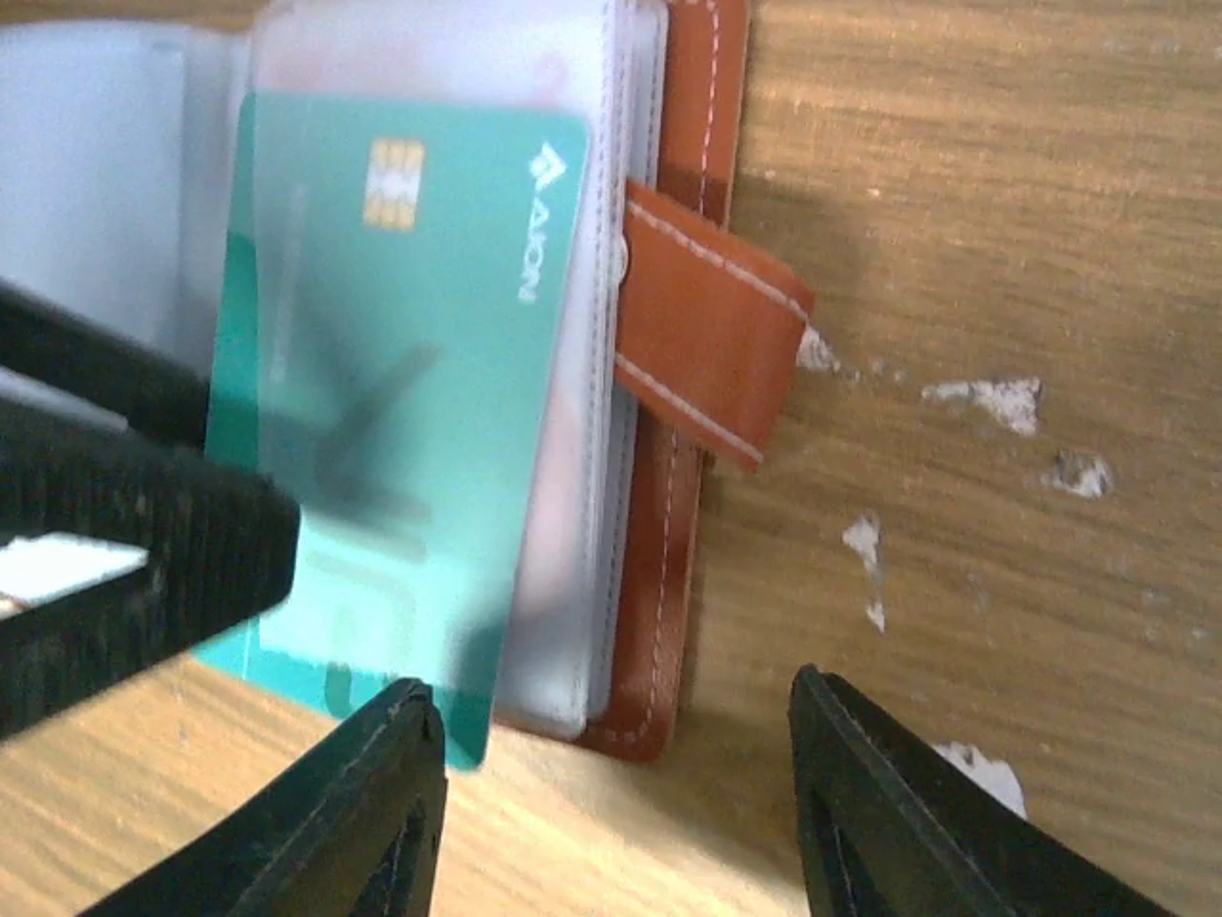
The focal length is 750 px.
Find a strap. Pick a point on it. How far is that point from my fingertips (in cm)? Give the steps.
Where the fingertips would meet: pixel (617, 718), depth ≈ 9.6 cm
Strap: pixel (715, 310), depth ≈ 8.6 cm
Ahead = object depth − fingertip depth = 8.6 − 9.6 = -1.0 cm
Right of the fingertips ≈ 1.1 cm
Down from the fingertips ≈ -5.0 cm
Distance = √(ahead² + right² + down²) = √((-1.0)² + 1.1² + (-5.0)²) = 5.2 cm
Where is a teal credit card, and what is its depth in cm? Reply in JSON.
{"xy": [396, 262], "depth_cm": 9.6}
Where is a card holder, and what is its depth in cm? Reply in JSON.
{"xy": [697, 344], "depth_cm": 8.7}
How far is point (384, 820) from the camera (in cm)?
8.0
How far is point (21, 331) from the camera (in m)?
0.10
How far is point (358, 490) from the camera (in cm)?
10.2
